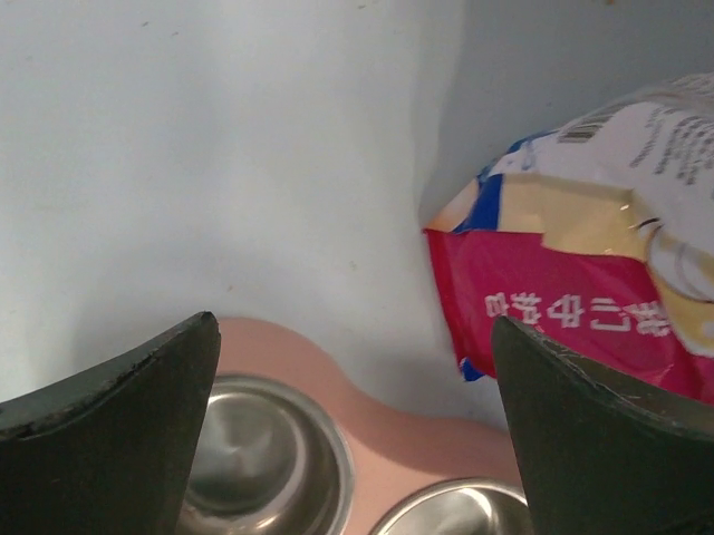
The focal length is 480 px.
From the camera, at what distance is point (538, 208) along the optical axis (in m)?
0.22

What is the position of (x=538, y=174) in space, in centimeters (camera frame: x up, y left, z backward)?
(4.3, -8.3, -21.9)

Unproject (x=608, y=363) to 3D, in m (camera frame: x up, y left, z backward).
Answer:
(-0.042, -0.109, -0.207)

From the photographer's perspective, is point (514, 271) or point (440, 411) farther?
point (440, 411)

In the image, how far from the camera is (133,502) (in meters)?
0.10

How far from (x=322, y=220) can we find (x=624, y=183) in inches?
6.61

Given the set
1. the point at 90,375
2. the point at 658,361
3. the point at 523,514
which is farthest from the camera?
the point at 523,514

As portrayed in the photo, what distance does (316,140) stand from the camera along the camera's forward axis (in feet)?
0.95

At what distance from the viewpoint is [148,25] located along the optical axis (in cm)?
26.7

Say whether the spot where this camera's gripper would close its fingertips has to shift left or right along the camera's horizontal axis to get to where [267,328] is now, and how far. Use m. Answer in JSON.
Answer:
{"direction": "left", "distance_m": 0.053}

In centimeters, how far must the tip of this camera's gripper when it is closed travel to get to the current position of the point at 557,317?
12.2

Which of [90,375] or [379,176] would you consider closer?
[90,375]

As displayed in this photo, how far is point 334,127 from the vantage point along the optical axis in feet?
0.95

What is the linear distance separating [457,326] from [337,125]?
0.468 feet

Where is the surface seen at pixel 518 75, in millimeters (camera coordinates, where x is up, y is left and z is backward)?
(123, -103, -305)

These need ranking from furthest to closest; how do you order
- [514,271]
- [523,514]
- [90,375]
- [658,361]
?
[523,514] → [514,271] → [658,361] → [90,375]

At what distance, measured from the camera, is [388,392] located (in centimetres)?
31.7

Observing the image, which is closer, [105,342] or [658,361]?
[658,361]

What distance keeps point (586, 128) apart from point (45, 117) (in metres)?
0.28

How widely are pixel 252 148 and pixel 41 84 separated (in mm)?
118

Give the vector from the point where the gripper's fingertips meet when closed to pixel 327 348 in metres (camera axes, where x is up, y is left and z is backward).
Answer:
(-0.034, 0.017, -0.157)

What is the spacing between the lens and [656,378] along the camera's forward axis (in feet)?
0.62

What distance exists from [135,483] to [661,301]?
0.17 m

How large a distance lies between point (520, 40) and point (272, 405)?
0.895 feet

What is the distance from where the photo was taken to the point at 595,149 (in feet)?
0.64

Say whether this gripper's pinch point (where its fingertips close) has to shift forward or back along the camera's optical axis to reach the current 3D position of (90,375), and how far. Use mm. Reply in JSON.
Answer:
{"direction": "back", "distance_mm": 52}

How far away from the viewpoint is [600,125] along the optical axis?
201mm
